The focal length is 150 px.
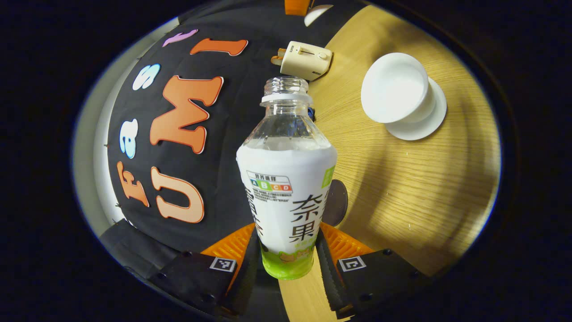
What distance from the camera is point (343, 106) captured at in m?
0.273

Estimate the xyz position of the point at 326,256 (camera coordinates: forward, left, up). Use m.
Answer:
(0.078, -0.029, -0.076)

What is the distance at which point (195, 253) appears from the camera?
0.063 metres

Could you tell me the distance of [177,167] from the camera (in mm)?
465

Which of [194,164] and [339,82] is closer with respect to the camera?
[339,82]

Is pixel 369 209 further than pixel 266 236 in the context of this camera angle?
Yes

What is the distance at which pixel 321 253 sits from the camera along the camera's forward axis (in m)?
0.089

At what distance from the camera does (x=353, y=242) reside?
0.090 metres

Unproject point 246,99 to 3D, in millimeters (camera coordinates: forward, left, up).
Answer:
(478, 146, 272)

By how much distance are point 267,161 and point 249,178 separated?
0.059 feet

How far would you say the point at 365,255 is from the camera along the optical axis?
0.064 meters

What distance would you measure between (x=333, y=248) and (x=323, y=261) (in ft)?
0.048

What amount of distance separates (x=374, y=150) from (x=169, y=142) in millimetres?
659

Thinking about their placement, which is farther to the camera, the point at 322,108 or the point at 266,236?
the point at 322,108

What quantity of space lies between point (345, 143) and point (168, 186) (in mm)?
691

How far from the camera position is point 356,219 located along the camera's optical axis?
0.169 metres

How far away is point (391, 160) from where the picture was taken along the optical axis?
5.21 inches
